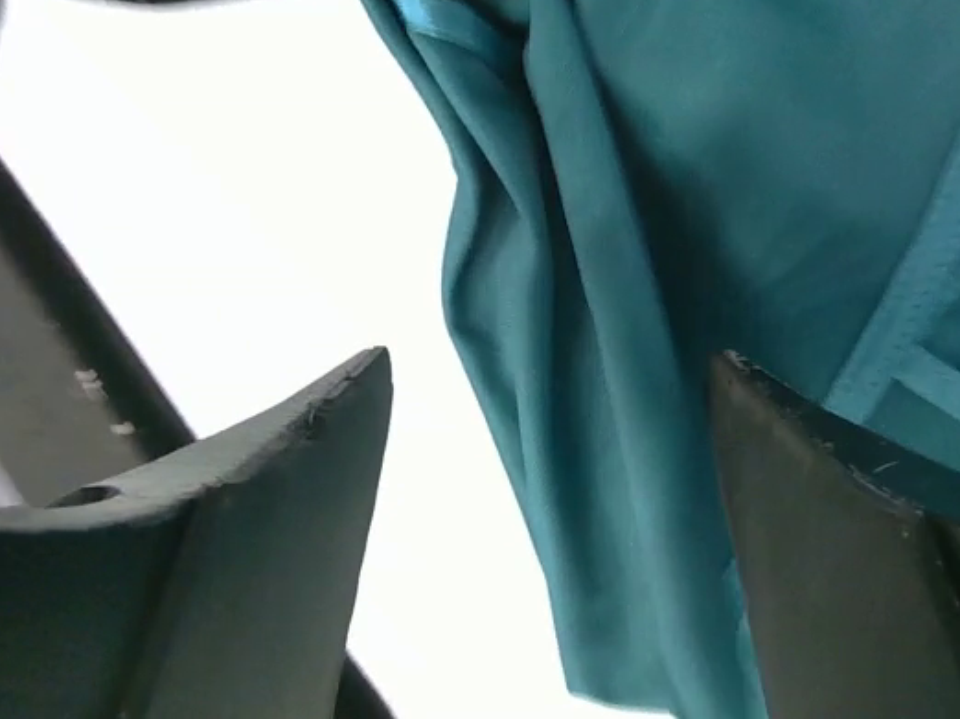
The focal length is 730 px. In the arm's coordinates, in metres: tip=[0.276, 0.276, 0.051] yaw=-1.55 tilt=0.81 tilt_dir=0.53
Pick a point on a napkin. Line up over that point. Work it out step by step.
Napkin: at (747, 113)
Spot straight below the gripper: (604, 315)
Gap right in the picture ≈ 0.032 m
Gap up in the picture ≈ 0.049 m
Picture right, in the arm's axes = (cos(yaw), sin(yaw)) = (cos(-1.55), sin(-1.55)) = (0.021, -1.000)
Picture up, in the arm's axes = (-sin(yaw), cos(yaw)) = (1.000, 0.021)
Move = gap right × picture right + gap up × picture up = 0.032 × (0.021, -1.000) + 0.049 × (1.000, 0.021) = (0.050, -0.031) m
Target = tip + move = (0.276, 0.276) + (0.050, -0.031) = (0.326, 0.245) m
Length of the move = √(0.050² + (-0.031)²) = 0.059 m
Lined up before the move (within 0.02 m)? 0.059 ≥ 0.02, so no
